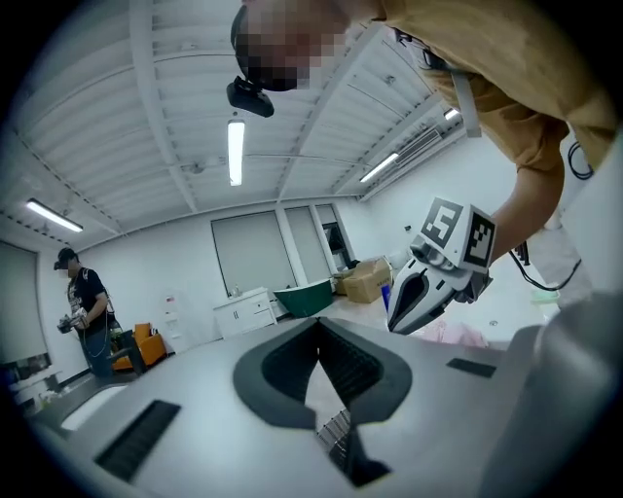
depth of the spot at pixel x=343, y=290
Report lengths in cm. 326.9 cm
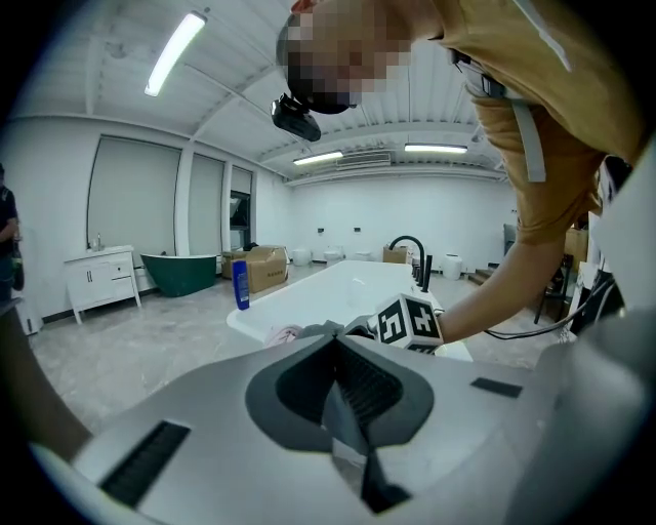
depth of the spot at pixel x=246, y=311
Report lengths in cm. 52.5 cm
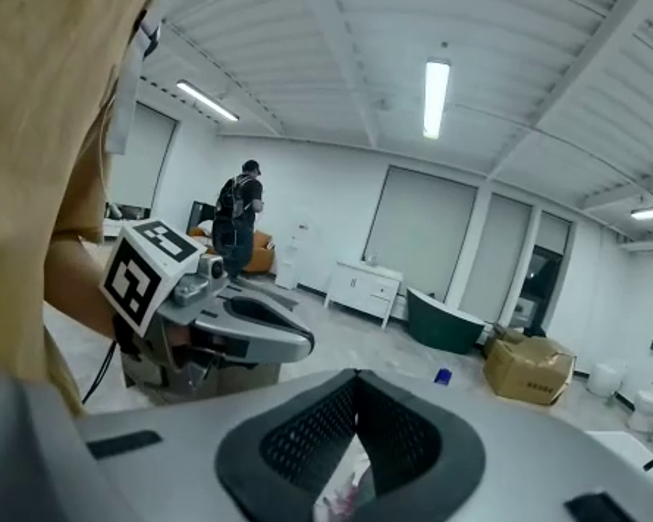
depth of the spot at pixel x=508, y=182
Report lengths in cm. 261.7 cm
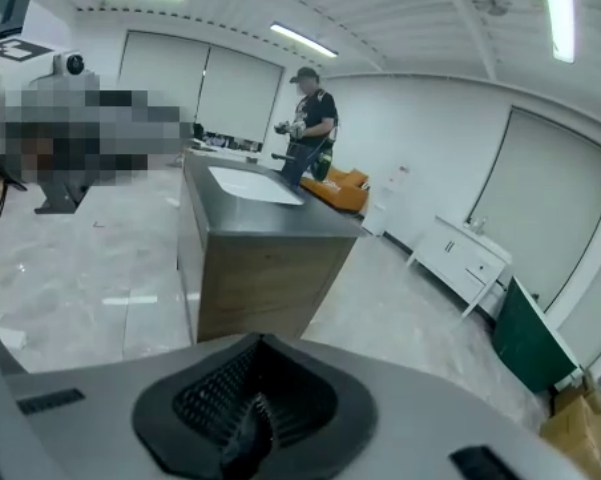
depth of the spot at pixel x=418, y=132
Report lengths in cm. 288.8 cm
